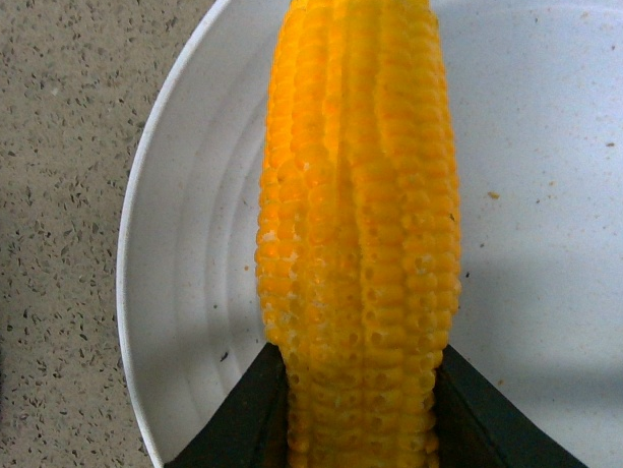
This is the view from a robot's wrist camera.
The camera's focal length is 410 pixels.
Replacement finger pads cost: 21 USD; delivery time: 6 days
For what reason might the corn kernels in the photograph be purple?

The corn kernels are not purple; they are yellow-orange.

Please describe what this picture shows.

A yellow corn cob is positioned between two dark gripper fingers above a round white dish, which rests on a speckled grey-brown surface.

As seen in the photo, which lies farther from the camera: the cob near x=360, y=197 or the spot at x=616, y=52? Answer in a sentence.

As for the cob near x=360, y=197 and the spot at x=616, y=52, the farther away is the spot at x=616, y=52.

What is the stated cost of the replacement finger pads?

The replacement finger pads cost 21 USD.

